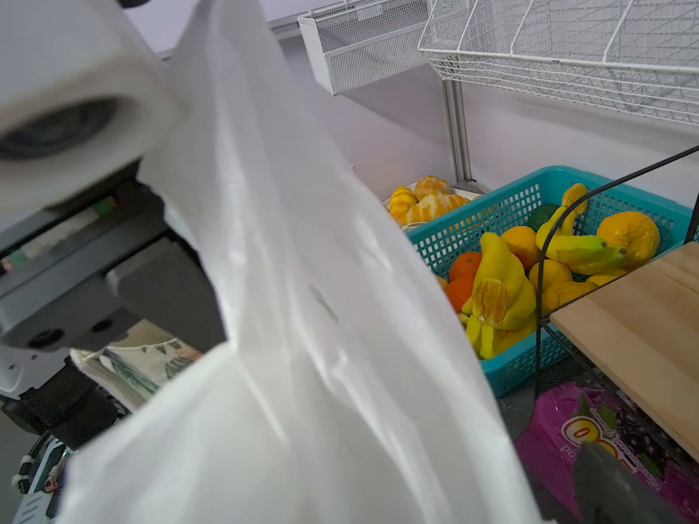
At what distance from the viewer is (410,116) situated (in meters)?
0.795

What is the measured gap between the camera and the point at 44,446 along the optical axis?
600 mm

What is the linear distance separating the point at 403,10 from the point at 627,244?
56.9 cm

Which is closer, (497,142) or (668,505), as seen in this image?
(668,505)

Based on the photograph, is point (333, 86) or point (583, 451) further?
point (333, 86)

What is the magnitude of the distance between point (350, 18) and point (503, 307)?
0.581m

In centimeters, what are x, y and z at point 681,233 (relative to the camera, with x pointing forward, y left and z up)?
(38.0, -41.0, 3.3)

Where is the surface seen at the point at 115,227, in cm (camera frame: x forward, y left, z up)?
(11.4, 6.5, 0.9)

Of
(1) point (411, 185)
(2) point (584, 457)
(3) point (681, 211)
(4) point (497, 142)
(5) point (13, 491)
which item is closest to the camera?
(2) point (584, 457)

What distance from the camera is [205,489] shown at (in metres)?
0.077

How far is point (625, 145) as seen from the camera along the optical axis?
17.00 inches

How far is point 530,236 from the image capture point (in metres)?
0.508

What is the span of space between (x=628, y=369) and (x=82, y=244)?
11.07 inches

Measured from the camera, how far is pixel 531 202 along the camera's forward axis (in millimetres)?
562

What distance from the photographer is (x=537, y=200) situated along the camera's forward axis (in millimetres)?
561

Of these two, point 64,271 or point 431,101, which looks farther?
point 431,101

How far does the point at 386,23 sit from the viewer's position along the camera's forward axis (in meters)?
0.676

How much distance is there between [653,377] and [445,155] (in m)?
0.734

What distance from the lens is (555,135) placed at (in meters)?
0.546

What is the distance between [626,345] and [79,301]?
28.8 cm

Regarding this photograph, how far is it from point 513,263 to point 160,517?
0.434 metres

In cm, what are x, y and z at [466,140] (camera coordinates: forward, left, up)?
(82.0, -28.4, 27.3)

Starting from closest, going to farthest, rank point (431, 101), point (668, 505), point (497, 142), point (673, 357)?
point (668, 505)
point (673, 357)
point (497, 142)
point (431, 101)
